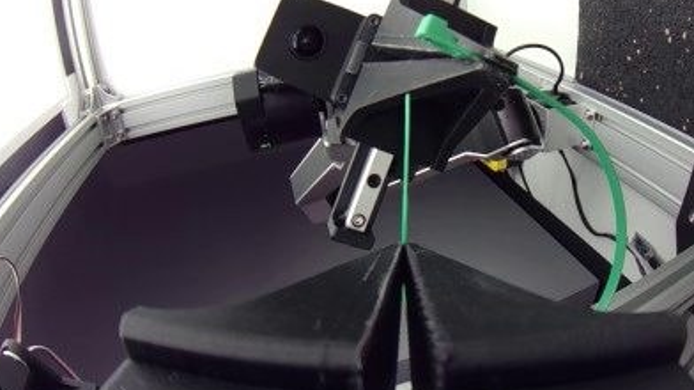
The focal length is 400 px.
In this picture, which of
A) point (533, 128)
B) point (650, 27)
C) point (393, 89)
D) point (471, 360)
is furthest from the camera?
point (533, 128)

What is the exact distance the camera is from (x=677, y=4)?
0.254 m

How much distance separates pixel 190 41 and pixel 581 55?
0.669 m

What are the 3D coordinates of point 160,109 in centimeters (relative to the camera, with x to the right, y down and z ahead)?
(-36.6, -15.3, 70.8)

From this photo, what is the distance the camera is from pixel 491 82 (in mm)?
96

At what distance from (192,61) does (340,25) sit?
631 mm

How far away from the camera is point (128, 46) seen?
2.190 ft

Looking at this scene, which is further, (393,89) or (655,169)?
(655,169)

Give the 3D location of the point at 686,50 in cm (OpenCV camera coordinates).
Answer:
(31.9, -13.0, 26.3)

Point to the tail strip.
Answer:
(406, 185)

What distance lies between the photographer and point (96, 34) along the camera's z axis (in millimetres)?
637

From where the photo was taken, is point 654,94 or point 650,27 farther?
point 654,94

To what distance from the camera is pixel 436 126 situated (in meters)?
0.154

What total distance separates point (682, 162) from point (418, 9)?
0.326 m

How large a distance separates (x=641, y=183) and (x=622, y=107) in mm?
91

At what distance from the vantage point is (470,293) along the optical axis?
6.5 cm

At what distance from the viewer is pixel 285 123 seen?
0.253 meters

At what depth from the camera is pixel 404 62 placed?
0.127 m
